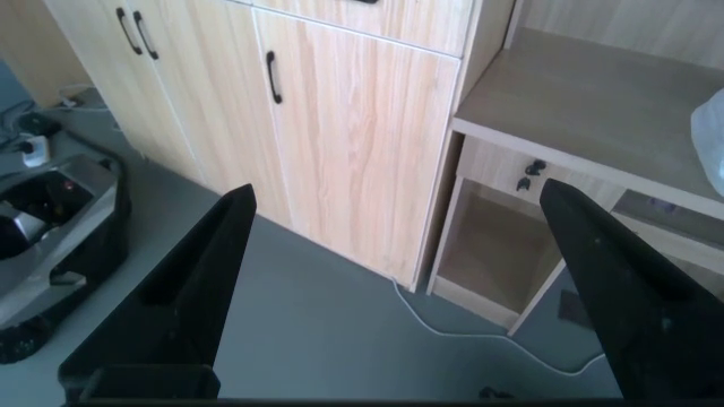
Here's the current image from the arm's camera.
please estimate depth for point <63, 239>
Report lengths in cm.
93
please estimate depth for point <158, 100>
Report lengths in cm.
102
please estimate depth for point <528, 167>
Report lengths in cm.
62
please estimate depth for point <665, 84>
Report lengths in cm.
69
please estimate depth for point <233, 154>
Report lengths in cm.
101
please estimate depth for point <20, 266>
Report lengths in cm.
88
